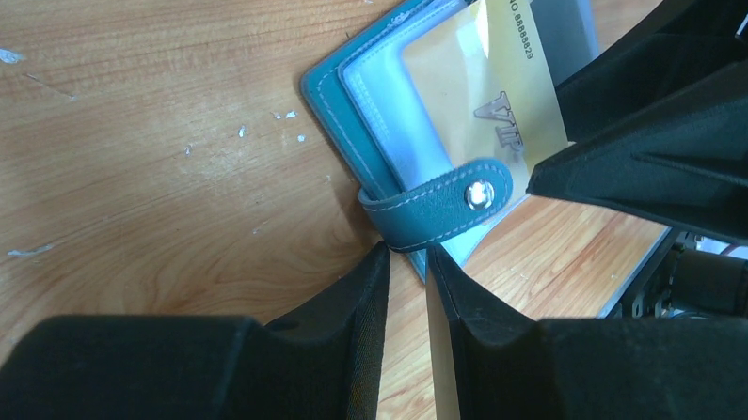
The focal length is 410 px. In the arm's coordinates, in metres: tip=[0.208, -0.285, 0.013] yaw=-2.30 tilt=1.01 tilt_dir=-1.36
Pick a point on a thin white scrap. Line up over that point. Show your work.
Thin white scrap: at (45, 248)
Going straight down, the gripper lands at: (389, 244)
Error right in the image ≈ -0.098 m
Error up in the image ≈ 0.014 m
Image right, in the arm's axes = (cos(yaw), sin(yaw)) = (cos(-2.30), sin(-2.30)) = (-0.666, -0.746)
Image up, in the arm's axes = (-sin(yaw), cos(yaw)) = (0.746, -0.666)
Move = error right * image right + error up * image up = -0.098 * (-0.666, -0.746) + 0.014 * (0.746, -0.666) = (0.076, 0.064) m
New position = tip + move = (0.208, -0.285) + (0.076, 0.064) = (0.284, -0.221) m
Distance to move = sqrt(0.076^2 + 0.064^2) = 0.099 m
Lined up to begin with (within 0.02 m)? 0.099 >= 0.02, so no
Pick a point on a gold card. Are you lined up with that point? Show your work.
Gold card: at (474, 63)
Going straight down, the gripper lands at: (389, 244)
Error right in the image ≈ 0.025 m
Error up in the image ≈ 0.068 m
Image right, in the arm's axes = (cos(yaw), sin(yaw)) = (cos(-2.30), sin(-2.30)) = (-0.666, -0.746)
Image up, in the arm's axes = (-sin(yaw), cos(yaw)) = (0.746, -0.666)
Move = error right * image right + error up * image up = 0.025 * (-0.666, -0.746) + 0.068 * (0.746, -0.666) = (0.034, -0.064) m
New position = tip + move = (0.208, -0.285) + (0.034, -0.064) = (0.242, -0.349) m
Distance to move = sqrt(0.034^2 + (-0.064)^2) = 0.072 m
Lined up (within 0.02 m)? 0.072 >= 0.02, so no
